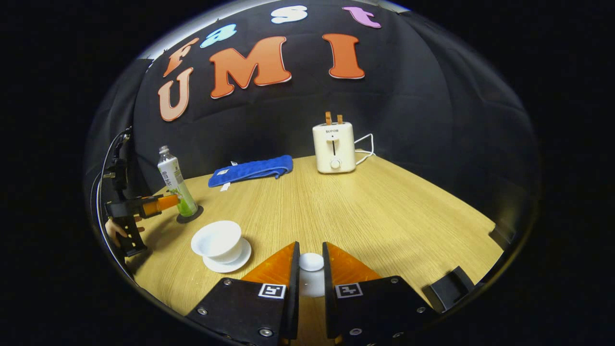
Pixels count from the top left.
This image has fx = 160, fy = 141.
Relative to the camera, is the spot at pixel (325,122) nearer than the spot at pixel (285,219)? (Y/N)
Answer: N
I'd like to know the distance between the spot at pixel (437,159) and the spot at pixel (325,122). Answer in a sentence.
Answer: The spot at pixel (325,122) lies at a distance from the spot at pixel (437,159) of about 55.7 cm.
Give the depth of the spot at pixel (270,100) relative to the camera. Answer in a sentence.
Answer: Relative to the camera, the spot at pixel (270,100) sits at a depth of 56.3 cm.
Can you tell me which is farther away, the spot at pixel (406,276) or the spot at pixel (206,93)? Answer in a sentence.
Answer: Of the two, the spot at pixel (406,276) and the spot at pixel (206,93), the farther is the spot at pixel (206,93).
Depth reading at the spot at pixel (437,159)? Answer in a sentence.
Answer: Looking through the camera, the spot at pixel (437,159) is about 50.3 cm away.
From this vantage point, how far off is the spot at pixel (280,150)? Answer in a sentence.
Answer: In this image, the depth of the spot at pixel (280,150) is roughly 68.6 cm.
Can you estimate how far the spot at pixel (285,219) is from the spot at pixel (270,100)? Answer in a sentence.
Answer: Measured point to point, the spot at pixel (270,100) and the spot at pixel (285,219) are 54.8 cm apart.
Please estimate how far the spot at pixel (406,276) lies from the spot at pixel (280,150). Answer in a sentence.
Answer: The distance separating the spot at pixel (406,276) and the spot at pixel (280,150) is roughly 67.7 cm.
